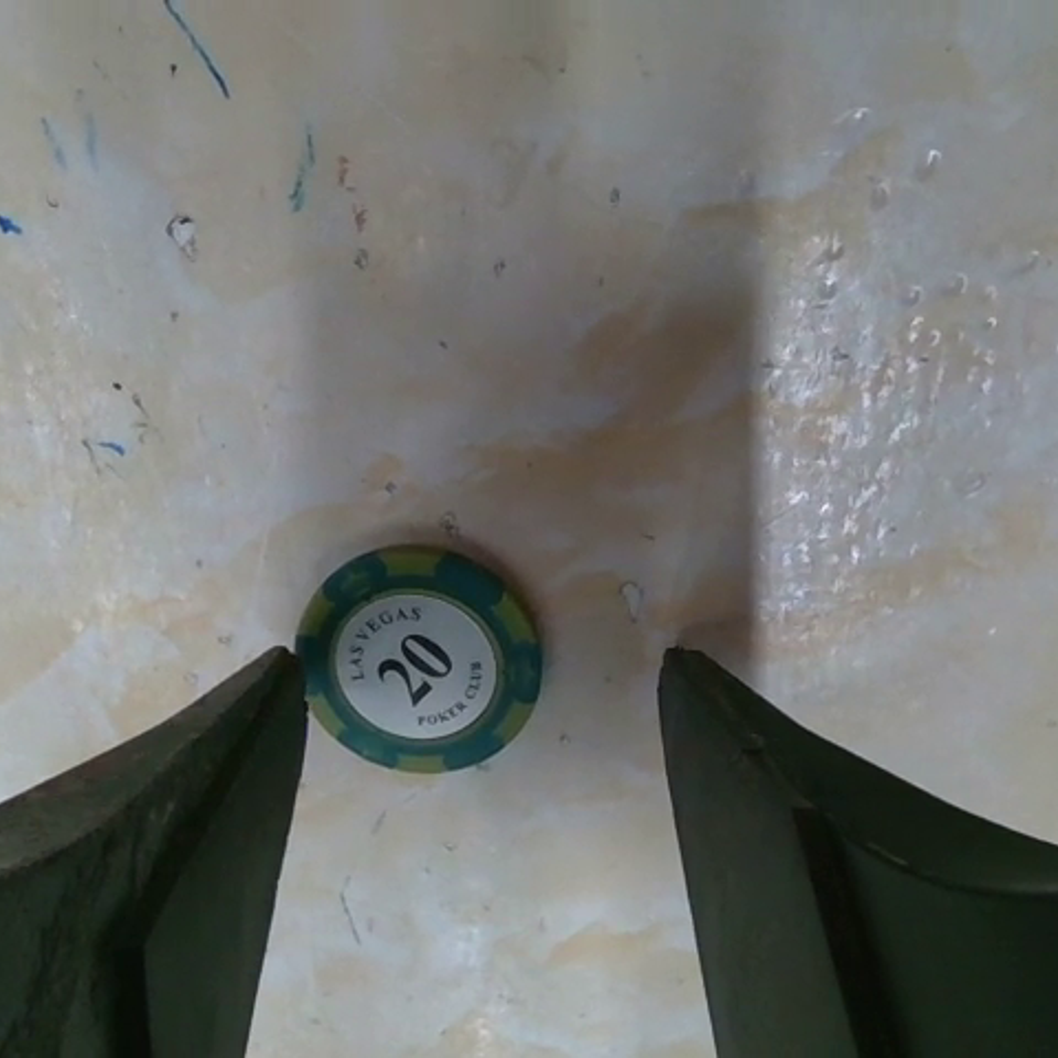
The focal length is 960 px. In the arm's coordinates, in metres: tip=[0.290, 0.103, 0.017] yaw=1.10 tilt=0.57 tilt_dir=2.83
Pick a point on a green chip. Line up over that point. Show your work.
Green chip: at (417, 633)
Spot straight below the gripper: (488, 659)
Gap right in the image ≈ -0.011 m
Gap up in the image ≈ 0.004 m
Image right, in the arm's axes = (cos(yaw), sin(yaw)) = (cos(1.10), sin(1.10)) = (0.454, 0.891)
Image up, in the arm's axes = (-sin(yaw), cos(yaw)) = (-0.891, 0.454)
Move = gap right × image right + gap up × image up = -0.011 × (0.454, 0.891) + 0.004 × (-0.891, 0.454) = (-0.009, -0.008) m
New position = tip + move = (0.290, 0.103) + (-0.009, -0.008) = (0.281, 0.095) m
Distance to move = √((-0.009)² + (-0.008)²) = 0.012 m
Lined up already (within 0.02 m)? 0.012 < 0.02, so yes
